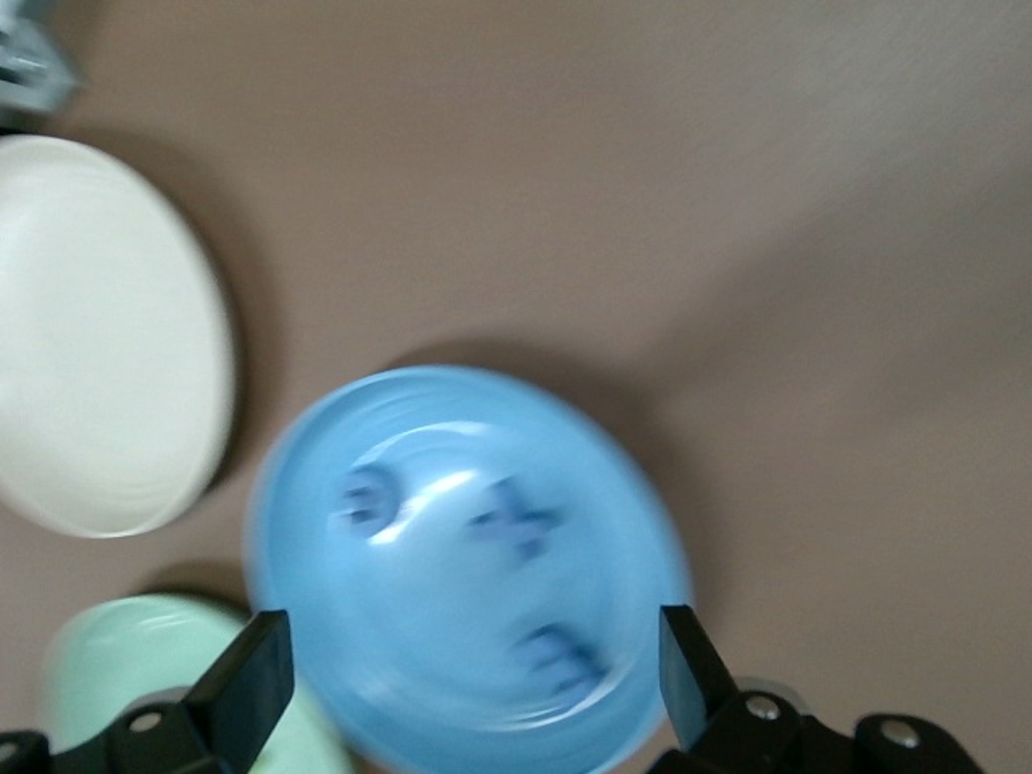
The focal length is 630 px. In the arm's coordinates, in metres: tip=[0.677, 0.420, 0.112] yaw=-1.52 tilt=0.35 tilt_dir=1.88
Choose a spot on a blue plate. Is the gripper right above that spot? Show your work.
Blue plate: pixel (468, 566)
Spot straight below the gripper: (574, 486)
Gap right in the image ≈ -0.048 m
Gap up in the image ≈ -0.044 m
Image right, in the arm's axes = (cos(yaw), sin(yaw)) = (cos(-1.52), sin(-1.52)) = (0.051, -0.999)
Image up, in the arm's axes = (-sin(yaw), cos(yaw)) = (0.999, 0.051)
Move = gap right * image right + gap up * image up = -0.048 * (0.051, -0.999) + (-0.044) * (0.999, 0.051) = (-0.046, 0.046) m
Goal = tip + move = (0.677, 0.420) + (-0.046, 0.046) = (0.631, 0.466) m
Length of the move = sqrt((-0.046)^2 + 0.046^2) = 0.065 m
Lined up (within 0.02 m)? 0.065 >= 0.02, so no
